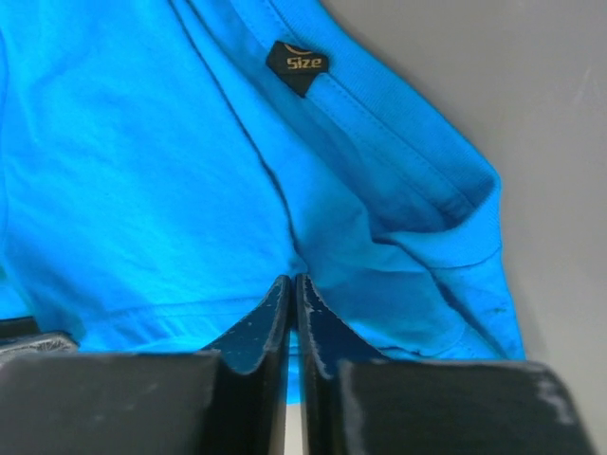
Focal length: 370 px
What is the depth value of the black size label @ column 297, row 64? Round it. Use a full sentence.
Answer:
From where the picture was taken, the black size label @ column 297, row 64 is about 5 in away.
Please tell me the depth of pixel column 294, row 77 as seen from the camera. Round it. Use a full sentence.
Answer:
Relative to the camera, pixel column 294, row 77 sits at a depth of 5 in.
Estimate how far from the lens pixel column 492, row 101 is. Round it. Use a full sentence.
Answer:
The range from the camera to pixel column 492, row 101 is 4 in.
Estimate the distance from the camera to pixel column 537, row 73. Round it. Use a full sentence.
Answer:
Looking through the camera, pixel column 537, row 73 is about 4 in away.
Please report the distance between the lens and pixel column 150, row 254. Round it. Use a full sentence.
Answer:
The depth at pixel column 150, row 254 is 7 in.
Which one is closer to the lens, pixel column 17, row 118 or pixel column 129, row 63, in this image? Use a full sentence.
Answer:
Of the two, pixel column 17, row 118 and pixel column 129, row 63, the one nearest the camera is pixel column 129, row 63.
